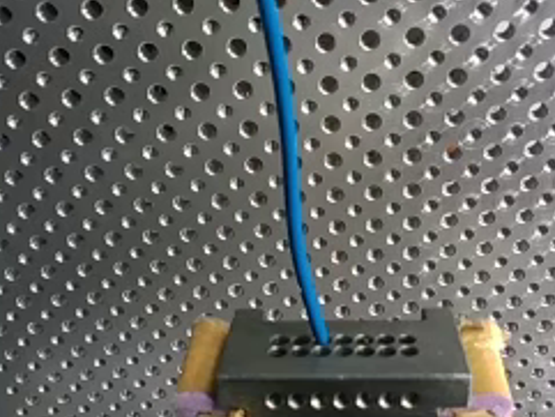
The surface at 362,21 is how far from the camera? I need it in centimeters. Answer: 30.7 centimetres
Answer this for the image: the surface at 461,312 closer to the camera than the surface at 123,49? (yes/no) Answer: No
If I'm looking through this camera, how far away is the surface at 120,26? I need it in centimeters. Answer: 32.1 centimetres
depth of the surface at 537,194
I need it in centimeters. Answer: 35.0 centimetres
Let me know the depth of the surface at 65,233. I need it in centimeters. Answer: 37.7 centimetres
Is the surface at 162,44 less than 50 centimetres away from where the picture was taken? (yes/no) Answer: Yes
